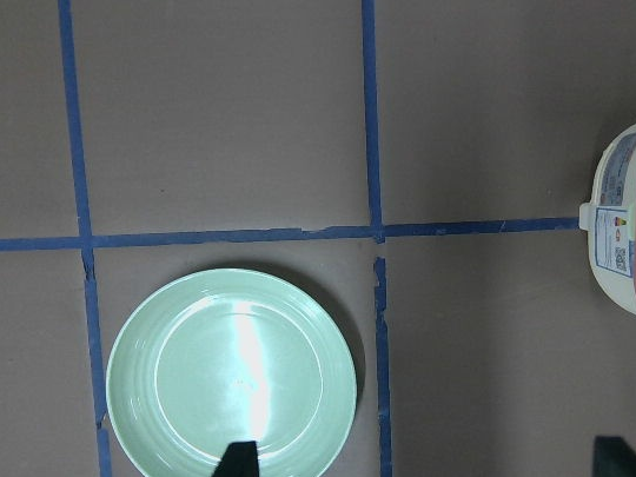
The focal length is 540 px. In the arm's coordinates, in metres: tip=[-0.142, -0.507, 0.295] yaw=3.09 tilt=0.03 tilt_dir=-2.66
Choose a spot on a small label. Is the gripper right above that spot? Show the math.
Small label: at (615, 174)
Going straight down, the gripper lands at: (385, 290)
Offset right in the picture ≈ 0.157 m
Offset up in the picture ≈ 0.093 m
Picture right, in the arm's axes = (cos(yaw), sin(yaw)) = (cos(3.09), sin(3.09)) = (-0.999, 0.052)
Picture up, in the arm's axes = (-sin(yaw), cos(yaw)) = (-0.052, -0.999)
Move = offset right × picture right + offset up × picture up = 0.157 × (-0.999, 0.052) + 0.093 × (-0.052, -0.999) = (-0.162, -0.085) m
New position = tip + move = (-0.142, -0.507) + (-0.162, -0.085) = (-0.304, -0.592) m
Distance to move = √((-0.162)² + (-0.085)²) = 0.183 m
Lined up (within 0.02 m)? 0.183 ≥ 0.02, so no
